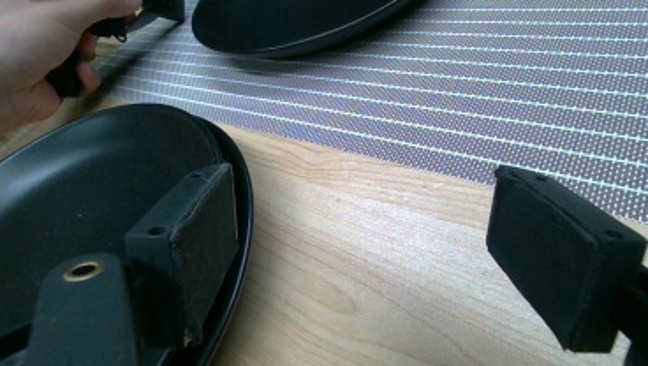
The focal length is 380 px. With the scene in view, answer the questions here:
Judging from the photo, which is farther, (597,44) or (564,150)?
(597,44)

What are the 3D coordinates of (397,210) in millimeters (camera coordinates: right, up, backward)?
(32, -12, -167)

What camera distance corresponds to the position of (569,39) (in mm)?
192

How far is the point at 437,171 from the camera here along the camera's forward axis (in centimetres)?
17.2

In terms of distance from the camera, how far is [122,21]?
0.33m

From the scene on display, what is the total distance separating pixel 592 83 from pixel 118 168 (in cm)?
25.4

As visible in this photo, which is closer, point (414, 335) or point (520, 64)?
point (414, 335)

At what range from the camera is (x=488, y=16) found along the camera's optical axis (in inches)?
8.88

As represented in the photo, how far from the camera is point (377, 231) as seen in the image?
164 millimetres

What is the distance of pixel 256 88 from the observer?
0.26 meters

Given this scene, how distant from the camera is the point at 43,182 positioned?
0.791ft

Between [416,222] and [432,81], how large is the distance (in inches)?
3.51

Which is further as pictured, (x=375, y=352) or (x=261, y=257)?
(x=261, y=257)

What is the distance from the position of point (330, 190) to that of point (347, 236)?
0.092 ft

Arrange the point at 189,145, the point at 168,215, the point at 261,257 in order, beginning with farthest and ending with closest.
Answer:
the point at 189,145, the point at 261,257, the point at 168,215

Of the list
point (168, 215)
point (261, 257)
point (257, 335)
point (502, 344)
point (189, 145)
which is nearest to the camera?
point (168, 215)

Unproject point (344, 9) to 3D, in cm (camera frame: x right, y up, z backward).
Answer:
(1.5, 12.5, -27.2)

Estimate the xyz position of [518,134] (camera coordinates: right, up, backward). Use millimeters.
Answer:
(87, 22, -168)

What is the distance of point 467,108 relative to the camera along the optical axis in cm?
18.8

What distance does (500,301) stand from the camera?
0.430 feet

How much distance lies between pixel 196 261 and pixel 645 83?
19.5 cm

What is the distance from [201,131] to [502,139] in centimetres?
14.2

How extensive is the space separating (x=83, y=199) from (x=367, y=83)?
17.9 cm
